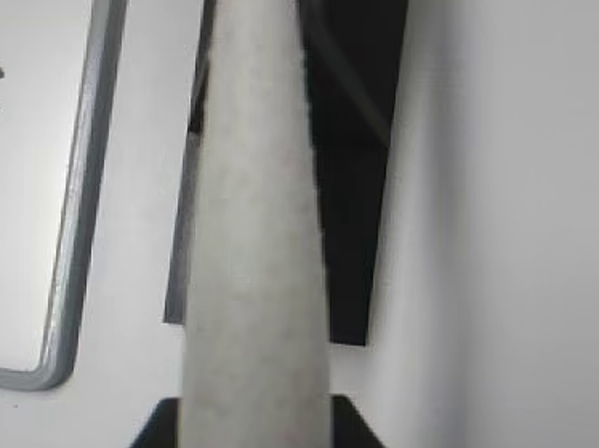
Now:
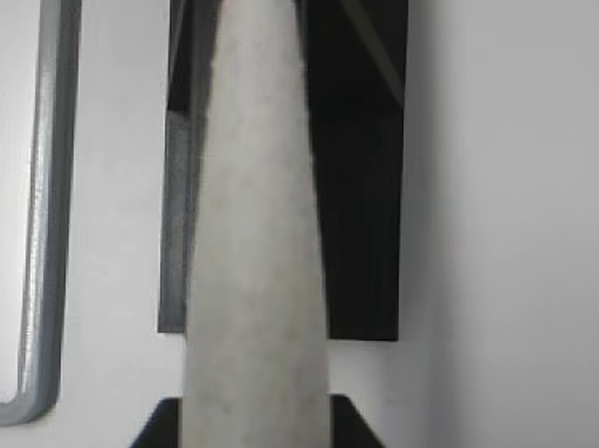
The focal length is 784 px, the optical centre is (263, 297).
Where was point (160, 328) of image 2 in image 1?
[166, 319]
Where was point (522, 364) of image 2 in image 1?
[475, 379]
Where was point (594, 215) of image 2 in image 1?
[549, 256]
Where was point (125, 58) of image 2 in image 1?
[157, 83]
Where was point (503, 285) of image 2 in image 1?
[464, 310]
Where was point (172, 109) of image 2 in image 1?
[192, 131]
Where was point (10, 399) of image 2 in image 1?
[33, 368]
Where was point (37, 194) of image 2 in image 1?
[71, 194]
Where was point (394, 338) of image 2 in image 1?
[366, 347]
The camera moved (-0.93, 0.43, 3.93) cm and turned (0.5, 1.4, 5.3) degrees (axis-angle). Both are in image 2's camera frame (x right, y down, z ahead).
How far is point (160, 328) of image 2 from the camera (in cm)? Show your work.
In image 1: (166, 319)
Lens distortion: small
With the camera's turn undone = (166, 319) rotated by (-0.5, -1.4, -5.3) degrees = (149, 336)
Disparity in x = 149 - 160 = -11 px
Pixels from centre = 149 - 263 = -114 px
Depth = (focal length * move right - pixels from centre * move ahead) / disparity = (784 * (-0.93) - (-114) * 3.93) / (-11) = (-729.12 - (-448.02)) / (-11) = -281.1 / (-11) = 25.6 cm
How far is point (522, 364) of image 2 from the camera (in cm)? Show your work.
In image 1: (475, 379)
Lens distortion: small
With the camera's turn undone = (475, 379) rotated by (-0.5, -1.4, -5.3) degrees = (462, 366)
Disparity in x = 462 - 522 = -60 px
Pixels from centre = 462 - 263 = 199 px
Depth = (focal length * move right - pixels from centre * move ahead) / disparity = (784 * (-0.93) - 199 * 3.93) / (-60) = (-729.12 - 782.07) / (-60) = -1511.19 / (-60) = 25.2 cm
